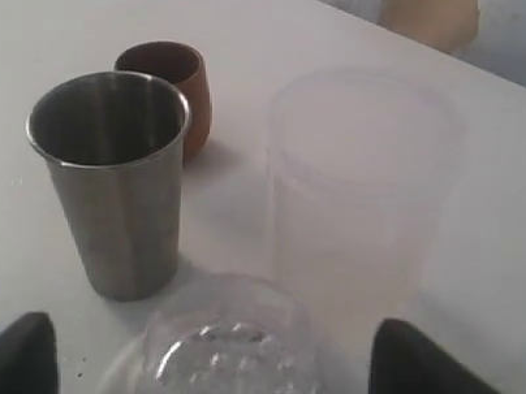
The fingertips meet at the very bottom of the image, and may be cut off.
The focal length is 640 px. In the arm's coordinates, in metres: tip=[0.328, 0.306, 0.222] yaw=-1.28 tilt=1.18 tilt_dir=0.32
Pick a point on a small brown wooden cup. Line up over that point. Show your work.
Small brown wooden cup: pixel (171, 61)
Going straight down, the gripper lands: below the picture
Error right in the picture ≈ -0.036 m
Error up in the picture ≈ 0.373 m
Picture right, in the arm's axes = (cos(yaw), sin(yaw)) = (cos(-1.28), sin(-1.28)) = (0.287, -0.958)
Picture up, in the arm's axes = (-sin(yaw), cos(yaw)) = (0.958, 0.287)
Move = error right · picture right + error up · picture up = -0.036 · (0.287, -0.958) + 0.373 · (0.958, 0.287) = (0.347, 0.142) m
Target = tip + move = (0.328, 0.306) + (0.347, 0.142) = (0.675, 0.448) m
Distance to move = √(0.347² + 0.142²) = 0.375 m
Lined up already (within 0.02 m)? 0.375 ≥ 0.02, so no
